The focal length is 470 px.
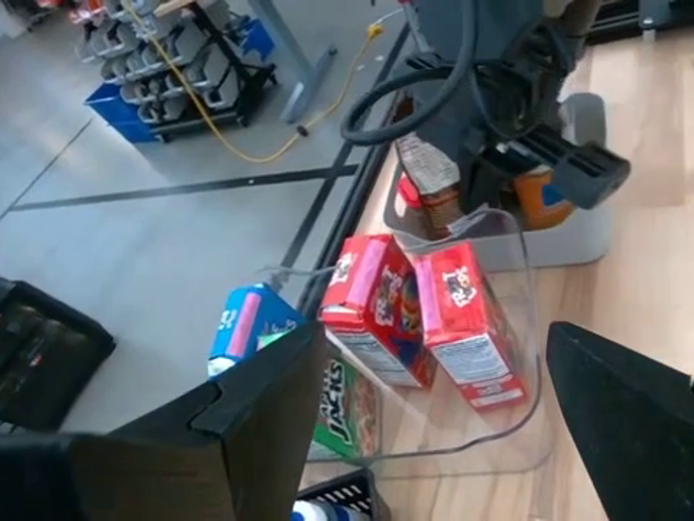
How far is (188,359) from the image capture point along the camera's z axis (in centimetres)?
203.8

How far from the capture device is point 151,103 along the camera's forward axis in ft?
11.28

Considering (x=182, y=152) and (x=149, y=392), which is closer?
(x=149, y=392)

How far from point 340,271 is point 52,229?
13.129 feet

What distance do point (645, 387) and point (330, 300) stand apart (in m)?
0.27

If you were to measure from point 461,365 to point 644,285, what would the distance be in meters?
0.18

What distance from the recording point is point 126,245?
116.97 inches

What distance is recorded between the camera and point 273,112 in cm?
310.4

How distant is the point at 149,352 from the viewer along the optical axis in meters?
2.21

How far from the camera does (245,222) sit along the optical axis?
248.0 cm

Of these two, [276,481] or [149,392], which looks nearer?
[276,481]

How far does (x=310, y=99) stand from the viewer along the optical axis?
2961mm

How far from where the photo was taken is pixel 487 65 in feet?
0.86

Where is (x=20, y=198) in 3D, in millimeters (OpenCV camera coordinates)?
(-2823, -534, 4382)

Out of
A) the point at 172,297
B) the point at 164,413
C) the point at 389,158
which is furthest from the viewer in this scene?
the point at 172,297

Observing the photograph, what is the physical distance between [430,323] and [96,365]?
7.969ft

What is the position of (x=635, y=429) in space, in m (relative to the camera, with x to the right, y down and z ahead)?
(0.046, 0.027, 0.069)

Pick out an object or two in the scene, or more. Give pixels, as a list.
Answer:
- clear tray (498, 455)
